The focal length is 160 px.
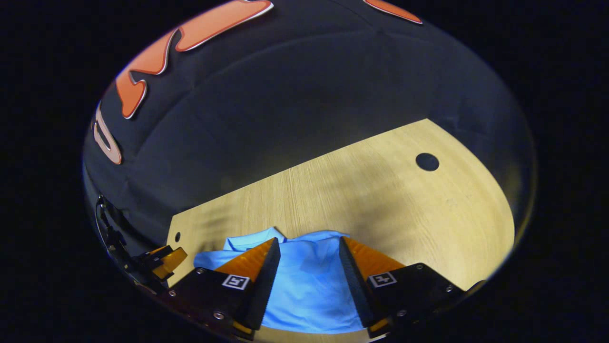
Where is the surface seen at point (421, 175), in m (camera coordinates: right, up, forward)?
(0.215, 0.000, 0.222)

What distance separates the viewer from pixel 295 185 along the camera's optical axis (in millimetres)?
328

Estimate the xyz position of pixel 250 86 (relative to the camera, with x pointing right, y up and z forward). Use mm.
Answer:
(-80, 148, 177)

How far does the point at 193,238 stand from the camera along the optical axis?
1.101ft

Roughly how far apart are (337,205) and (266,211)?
0.15 meters

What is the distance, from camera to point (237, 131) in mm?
243

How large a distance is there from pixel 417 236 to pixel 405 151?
200mm

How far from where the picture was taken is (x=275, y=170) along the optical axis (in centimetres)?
36.2

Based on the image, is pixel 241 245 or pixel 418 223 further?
pixel 241 245

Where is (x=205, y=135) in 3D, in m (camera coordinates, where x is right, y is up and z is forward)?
(-0.184, 0.084, 0.227)

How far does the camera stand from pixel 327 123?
269 millimetres

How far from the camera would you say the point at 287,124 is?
255 millimetres

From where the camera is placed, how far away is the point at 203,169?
302mm

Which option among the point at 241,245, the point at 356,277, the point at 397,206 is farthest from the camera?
the point at 241,245

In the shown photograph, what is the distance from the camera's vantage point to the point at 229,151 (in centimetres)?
27.8

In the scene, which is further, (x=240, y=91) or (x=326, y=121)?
(x=326, y=121)

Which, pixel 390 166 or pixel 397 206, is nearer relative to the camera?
pixel 397 206

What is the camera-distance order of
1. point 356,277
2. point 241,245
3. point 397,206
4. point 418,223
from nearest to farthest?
point 356,277
point 418,223
point 397,206
point 241,245

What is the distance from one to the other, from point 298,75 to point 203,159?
0.26 metres

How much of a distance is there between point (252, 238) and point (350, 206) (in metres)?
0.20

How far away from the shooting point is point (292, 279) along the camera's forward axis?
7.32 inches

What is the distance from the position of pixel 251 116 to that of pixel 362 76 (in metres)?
0.20

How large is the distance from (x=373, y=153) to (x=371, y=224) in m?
0.17
